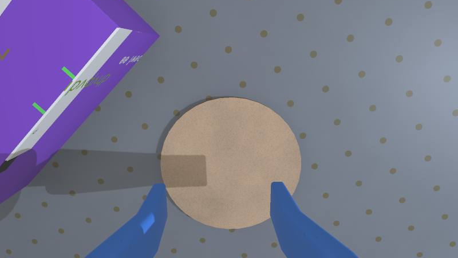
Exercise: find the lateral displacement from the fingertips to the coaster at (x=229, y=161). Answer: right: 0.8 cm
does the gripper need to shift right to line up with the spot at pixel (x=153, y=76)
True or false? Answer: false
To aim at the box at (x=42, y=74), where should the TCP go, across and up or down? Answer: left: 7.4 cm and up: 7.4 cm
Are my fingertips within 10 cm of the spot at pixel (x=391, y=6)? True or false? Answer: false
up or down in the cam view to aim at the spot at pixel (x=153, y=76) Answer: up
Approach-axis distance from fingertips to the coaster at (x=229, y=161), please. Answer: 4.2 cm
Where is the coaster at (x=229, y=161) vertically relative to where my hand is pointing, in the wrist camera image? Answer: up: 0.6 cm
